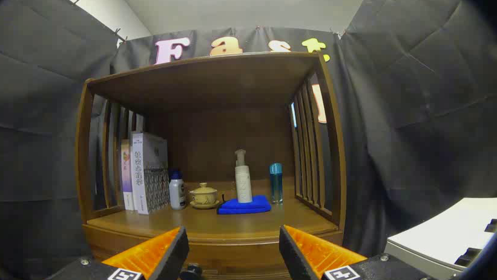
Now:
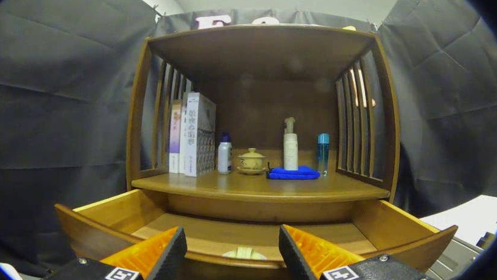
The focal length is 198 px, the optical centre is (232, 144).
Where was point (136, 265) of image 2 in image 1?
on the gripper
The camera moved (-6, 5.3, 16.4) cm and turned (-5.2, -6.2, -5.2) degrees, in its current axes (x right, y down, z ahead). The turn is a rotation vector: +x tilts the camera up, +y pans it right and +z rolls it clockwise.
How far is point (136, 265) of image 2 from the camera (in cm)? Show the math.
Match in image 1: it moves with the camera, so can't triangulate
Depth by eye: about 8.3 cm
